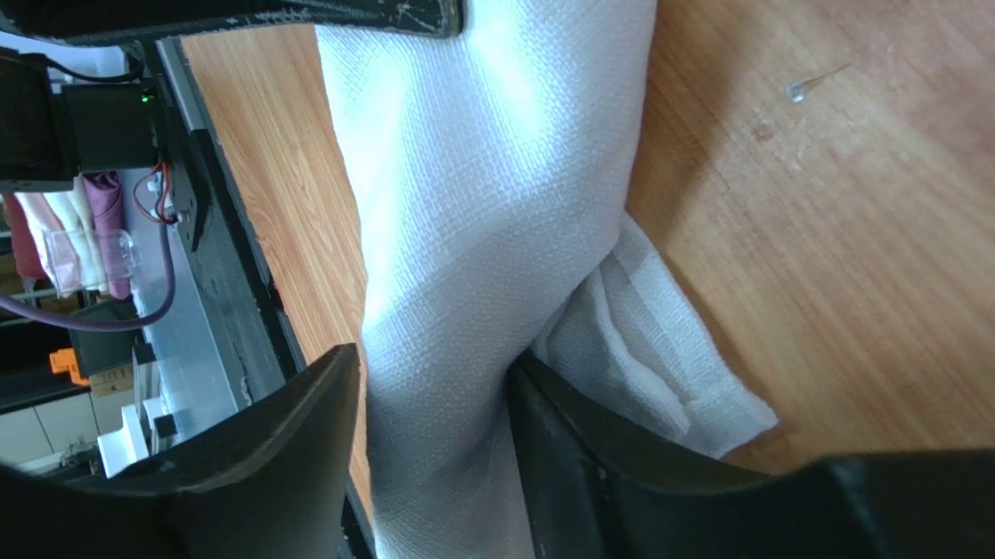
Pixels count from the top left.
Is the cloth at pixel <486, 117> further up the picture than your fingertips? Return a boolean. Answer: true
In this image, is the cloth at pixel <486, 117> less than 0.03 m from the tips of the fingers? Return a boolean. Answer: false
